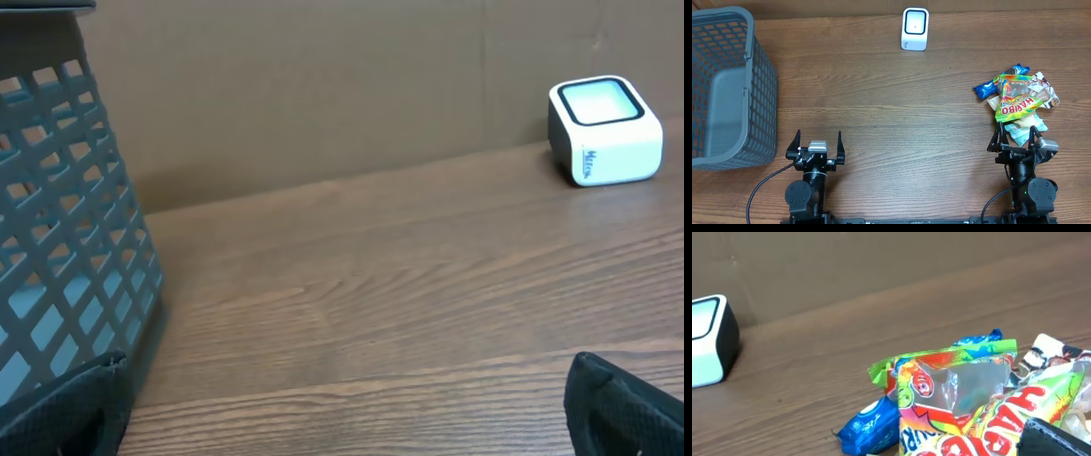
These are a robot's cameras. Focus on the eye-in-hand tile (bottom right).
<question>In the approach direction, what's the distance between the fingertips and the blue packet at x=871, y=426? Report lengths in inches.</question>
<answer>6.4 in or so.</answer>
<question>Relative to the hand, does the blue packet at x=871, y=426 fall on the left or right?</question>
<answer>Should be right.</answer>
